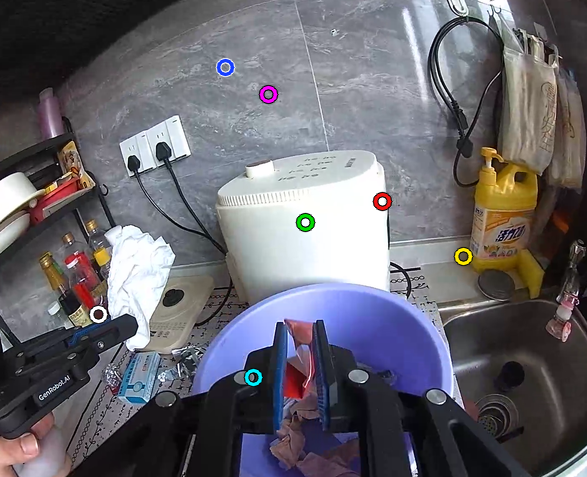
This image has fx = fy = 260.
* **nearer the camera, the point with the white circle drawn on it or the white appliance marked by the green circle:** The white appliance marked by the green circle
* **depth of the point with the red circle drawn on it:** 26.8 centimeters
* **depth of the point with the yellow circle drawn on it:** 46.0 centimeters
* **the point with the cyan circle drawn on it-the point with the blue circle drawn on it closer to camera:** The point with the cyan circle drawn on it
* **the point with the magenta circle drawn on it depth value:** 39.7 centimeters
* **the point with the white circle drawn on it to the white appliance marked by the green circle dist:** 54.1 centimeters
